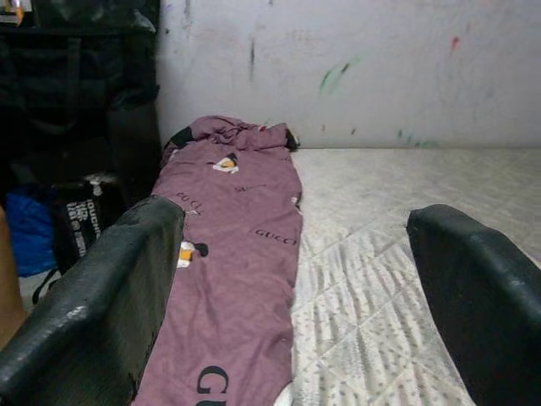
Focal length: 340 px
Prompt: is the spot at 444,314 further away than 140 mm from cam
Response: no

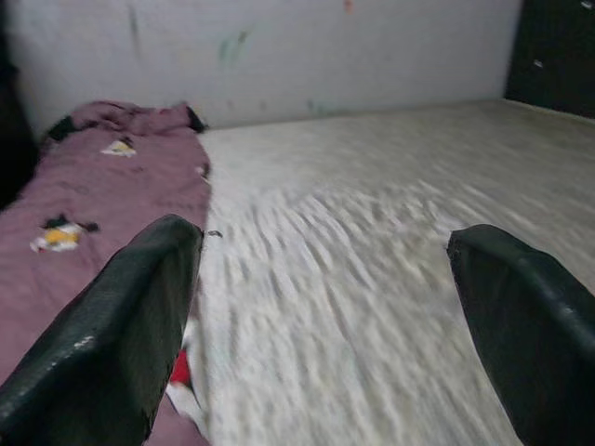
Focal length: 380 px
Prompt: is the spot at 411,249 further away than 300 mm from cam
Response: yes

